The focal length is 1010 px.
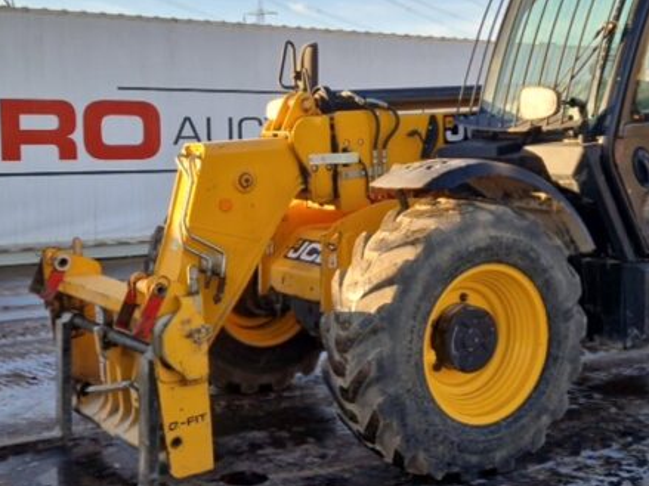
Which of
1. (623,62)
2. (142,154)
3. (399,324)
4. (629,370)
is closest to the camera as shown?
(399,324)

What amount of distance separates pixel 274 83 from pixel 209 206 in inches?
329

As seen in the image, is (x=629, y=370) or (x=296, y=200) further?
(x=629, y=370)

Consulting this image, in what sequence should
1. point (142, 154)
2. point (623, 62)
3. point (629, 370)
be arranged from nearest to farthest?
point (623, 62), point (629, 370), point (142, 154)

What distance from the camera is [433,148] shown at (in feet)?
17.8

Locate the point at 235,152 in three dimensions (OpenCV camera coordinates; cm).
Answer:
(-41, -42, 471)

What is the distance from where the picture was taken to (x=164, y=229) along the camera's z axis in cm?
499

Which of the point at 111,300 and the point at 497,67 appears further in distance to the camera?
the point at 497,67

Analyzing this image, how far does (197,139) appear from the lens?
12457mm

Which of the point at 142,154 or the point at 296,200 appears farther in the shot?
the point at 142,154

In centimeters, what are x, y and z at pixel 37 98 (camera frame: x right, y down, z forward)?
(-324, -164, 1149)

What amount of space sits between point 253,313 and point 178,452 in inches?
61.8

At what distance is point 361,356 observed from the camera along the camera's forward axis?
13.1 ft

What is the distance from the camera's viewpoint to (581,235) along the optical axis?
4.55m

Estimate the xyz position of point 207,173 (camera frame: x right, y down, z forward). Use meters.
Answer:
(-0.54, -0.32, 4.65)

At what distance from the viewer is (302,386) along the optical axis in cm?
600

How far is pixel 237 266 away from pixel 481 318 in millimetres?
1186

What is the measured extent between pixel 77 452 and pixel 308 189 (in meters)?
1.67

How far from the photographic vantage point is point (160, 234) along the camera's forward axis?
525 cm

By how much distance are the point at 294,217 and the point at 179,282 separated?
1014mm

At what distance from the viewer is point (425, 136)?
17.7ft

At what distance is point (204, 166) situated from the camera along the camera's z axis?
464 cm

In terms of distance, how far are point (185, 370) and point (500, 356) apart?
143 cm
